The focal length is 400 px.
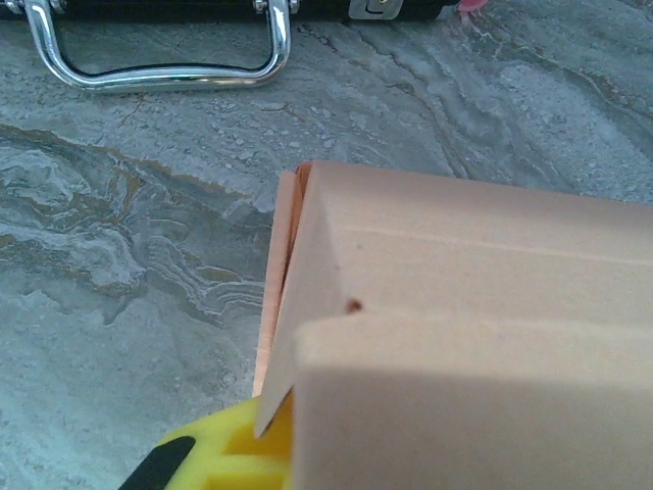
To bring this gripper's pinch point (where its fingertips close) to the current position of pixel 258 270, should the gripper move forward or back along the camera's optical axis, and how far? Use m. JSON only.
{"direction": "forward", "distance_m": 0.067}

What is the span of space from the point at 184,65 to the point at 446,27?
14.7 centimetres

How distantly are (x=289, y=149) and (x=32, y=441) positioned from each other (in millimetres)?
143

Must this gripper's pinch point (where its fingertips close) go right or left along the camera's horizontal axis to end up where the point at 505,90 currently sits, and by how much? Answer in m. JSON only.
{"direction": "right", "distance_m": 0.093}

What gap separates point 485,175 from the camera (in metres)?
0.193

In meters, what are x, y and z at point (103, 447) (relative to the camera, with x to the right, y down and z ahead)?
(-0.075, 0.067, 0.131)

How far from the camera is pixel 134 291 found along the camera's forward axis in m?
0.150

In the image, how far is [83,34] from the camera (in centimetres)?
18.7

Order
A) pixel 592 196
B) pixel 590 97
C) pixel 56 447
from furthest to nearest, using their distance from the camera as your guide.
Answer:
pixel 590 97, pixel 592 196, pixel 56 447

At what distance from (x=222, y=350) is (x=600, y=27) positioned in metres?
0.288

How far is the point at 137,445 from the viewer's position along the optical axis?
0.133 metres

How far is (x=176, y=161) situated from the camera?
17.2cm

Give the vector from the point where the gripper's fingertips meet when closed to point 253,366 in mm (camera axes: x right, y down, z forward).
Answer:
(-30, 9, 54)

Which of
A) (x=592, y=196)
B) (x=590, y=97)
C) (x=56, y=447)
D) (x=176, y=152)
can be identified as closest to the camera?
(x=56, y=447)

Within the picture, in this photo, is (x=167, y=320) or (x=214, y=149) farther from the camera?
(x=214, y=149)

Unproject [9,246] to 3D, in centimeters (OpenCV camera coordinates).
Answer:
(-12.1, 0.0, 14.9)

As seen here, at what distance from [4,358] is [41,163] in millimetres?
77

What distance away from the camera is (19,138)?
0.165m

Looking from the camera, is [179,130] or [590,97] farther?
[590,97]

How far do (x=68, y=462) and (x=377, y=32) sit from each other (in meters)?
0.233

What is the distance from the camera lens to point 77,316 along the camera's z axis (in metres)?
0.144

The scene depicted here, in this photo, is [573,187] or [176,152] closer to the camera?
[176,152]

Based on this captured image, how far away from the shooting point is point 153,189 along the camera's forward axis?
16.6cm

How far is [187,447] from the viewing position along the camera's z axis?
0.060 meters

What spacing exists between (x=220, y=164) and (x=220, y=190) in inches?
0.49

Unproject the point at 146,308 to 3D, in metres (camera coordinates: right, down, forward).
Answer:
(-0.069, 0.024, 0.148)

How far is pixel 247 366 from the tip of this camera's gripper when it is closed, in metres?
0.063
